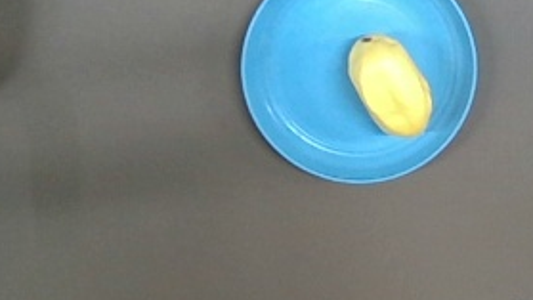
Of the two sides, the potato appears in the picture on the right.
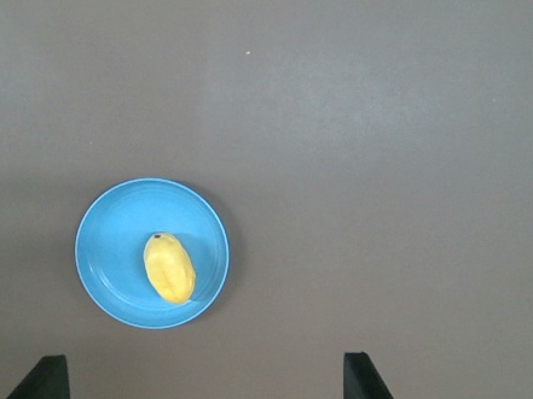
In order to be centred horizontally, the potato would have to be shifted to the right.
